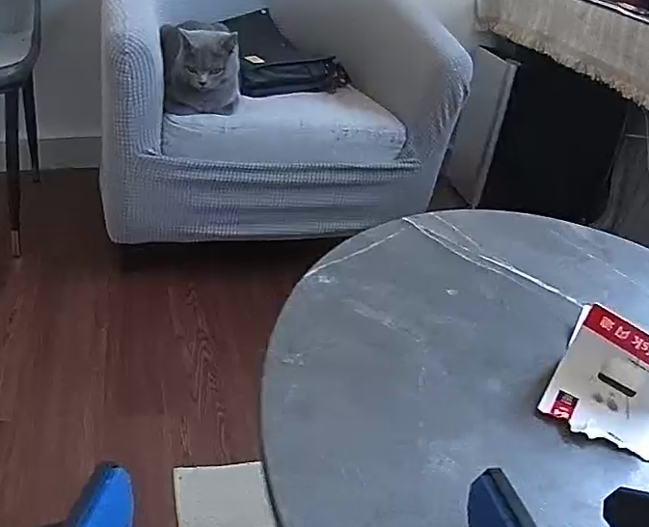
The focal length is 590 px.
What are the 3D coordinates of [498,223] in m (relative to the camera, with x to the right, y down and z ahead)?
(0.142, -0.034, 0.473)

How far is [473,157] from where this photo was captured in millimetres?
1714

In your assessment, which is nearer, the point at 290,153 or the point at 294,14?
the point at 290,153

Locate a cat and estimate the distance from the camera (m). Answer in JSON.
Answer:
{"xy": [202, 69], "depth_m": 0.956}

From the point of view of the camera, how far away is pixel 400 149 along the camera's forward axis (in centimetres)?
116.7

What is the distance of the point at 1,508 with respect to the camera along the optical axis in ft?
2.267

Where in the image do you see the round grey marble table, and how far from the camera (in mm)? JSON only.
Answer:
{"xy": [398, 377], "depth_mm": 296}

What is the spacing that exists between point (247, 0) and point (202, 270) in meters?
0.692

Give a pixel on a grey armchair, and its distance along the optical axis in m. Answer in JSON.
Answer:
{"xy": [283, 117], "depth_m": 1.088}

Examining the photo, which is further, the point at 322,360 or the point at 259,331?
the point at 259,331

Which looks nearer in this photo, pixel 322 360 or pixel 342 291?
pixel 322 360

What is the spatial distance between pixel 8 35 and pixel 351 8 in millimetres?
828

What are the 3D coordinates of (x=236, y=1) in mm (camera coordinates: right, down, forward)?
(-210, -656, 1364)

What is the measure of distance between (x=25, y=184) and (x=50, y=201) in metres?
0.138

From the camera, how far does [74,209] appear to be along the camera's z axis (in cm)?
139.7

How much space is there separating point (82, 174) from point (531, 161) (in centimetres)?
129.5

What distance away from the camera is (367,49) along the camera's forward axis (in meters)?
1.269

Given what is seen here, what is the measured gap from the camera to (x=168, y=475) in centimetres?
80.3

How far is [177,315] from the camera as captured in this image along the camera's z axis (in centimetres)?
111.9

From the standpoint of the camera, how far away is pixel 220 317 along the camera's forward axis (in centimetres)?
113.4
